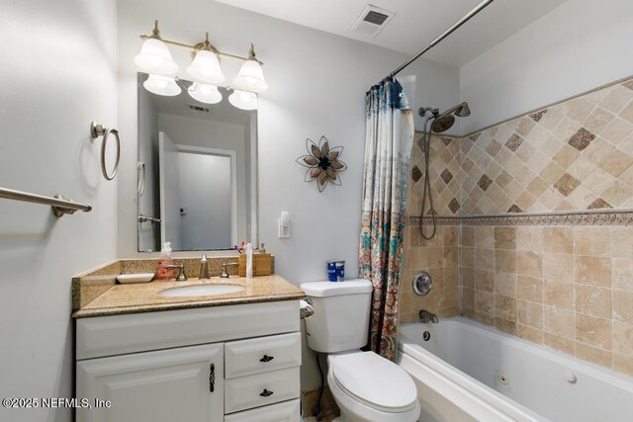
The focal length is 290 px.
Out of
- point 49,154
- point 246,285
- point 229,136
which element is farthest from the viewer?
point 229,136

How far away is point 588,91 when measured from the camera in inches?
61.7

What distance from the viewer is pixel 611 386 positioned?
4.42ft

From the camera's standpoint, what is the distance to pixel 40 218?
79 centimetres

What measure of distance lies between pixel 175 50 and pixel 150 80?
0.75 feet

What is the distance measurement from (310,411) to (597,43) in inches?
105

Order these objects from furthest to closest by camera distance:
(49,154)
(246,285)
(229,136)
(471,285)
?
1. (471,285)
2. (229,136)
3. (246,285)
4. (49,154)

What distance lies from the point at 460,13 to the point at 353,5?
68cm

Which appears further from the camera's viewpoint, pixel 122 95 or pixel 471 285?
pixel 471 285

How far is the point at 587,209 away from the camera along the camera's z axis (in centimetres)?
155

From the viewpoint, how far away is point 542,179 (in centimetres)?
177

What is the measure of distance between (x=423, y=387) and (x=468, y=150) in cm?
175

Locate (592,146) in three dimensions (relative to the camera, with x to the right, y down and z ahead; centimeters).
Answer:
(150, -35, 154)

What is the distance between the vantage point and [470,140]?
2.29 metres

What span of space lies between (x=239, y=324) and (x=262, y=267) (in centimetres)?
54

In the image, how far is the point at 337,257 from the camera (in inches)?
75.2

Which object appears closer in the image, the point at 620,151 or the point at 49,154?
the point at 49,154

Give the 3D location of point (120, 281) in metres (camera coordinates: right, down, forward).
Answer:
(-0.95, 0.34, 1.38)

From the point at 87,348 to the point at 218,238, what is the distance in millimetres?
803

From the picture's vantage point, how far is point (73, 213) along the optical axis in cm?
99

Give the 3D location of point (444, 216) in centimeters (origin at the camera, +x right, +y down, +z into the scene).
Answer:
(102, 5, 227)

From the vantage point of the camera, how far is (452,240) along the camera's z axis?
2.29 meters

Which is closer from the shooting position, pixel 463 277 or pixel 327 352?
pixel 327 352
